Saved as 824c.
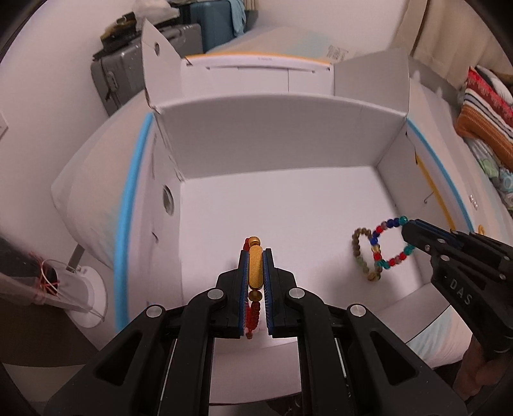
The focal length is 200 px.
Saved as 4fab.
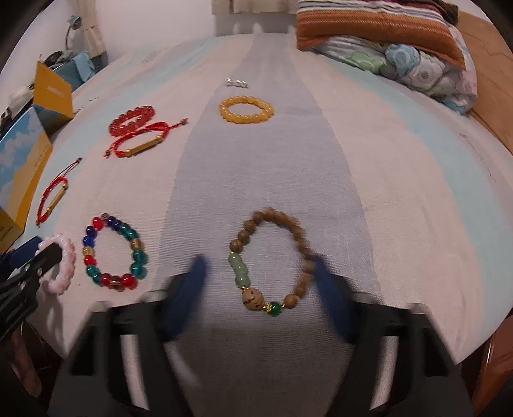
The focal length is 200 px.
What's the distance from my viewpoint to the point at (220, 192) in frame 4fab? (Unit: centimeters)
14.3
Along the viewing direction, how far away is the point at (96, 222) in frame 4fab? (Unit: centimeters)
12.0
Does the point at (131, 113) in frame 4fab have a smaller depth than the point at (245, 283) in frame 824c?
no
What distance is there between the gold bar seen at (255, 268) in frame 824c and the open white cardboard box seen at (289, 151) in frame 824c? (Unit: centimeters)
18.3
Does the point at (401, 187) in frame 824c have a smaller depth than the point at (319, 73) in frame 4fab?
yes
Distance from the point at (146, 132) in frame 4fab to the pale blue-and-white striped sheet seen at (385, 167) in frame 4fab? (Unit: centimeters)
26.3
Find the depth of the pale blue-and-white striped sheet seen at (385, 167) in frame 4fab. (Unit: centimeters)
16.4
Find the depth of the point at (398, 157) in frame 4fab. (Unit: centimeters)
17.5
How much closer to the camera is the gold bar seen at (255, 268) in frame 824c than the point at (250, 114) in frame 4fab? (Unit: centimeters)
10.4
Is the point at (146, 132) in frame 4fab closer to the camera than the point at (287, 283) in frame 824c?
no
